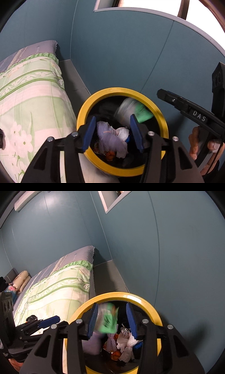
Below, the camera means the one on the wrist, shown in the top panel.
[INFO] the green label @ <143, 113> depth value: 30.7cm
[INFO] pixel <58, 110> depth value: 22.5cm
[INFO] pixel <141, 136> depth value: 7.3cm
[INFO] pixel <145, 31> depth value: 27.2cm
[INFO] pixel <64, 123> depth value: 20.8cm
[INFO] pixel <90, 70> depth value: 80.3cm
